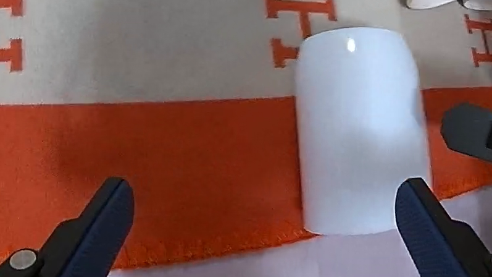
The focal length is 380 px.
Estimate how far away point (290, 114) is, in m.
0.20
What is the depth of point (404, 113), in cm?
16.1
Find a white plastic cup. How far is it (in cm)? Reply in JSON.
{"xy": [359, 102], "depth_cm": 16.1}
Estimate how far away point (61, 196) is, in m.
0.15
